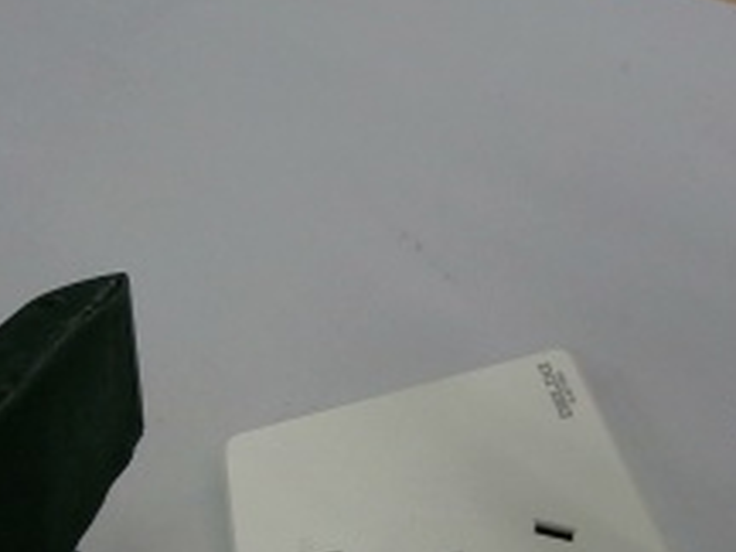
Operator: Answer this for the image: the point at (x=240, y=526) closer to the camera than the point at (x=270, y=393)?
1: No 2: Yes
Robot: 2
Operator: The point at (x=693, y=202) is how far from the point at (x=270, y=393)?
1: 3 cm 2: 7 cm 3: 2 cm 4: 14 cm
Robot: 4
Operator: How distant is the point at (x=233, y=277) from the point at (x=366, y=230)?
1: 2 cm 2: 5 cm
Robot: 2
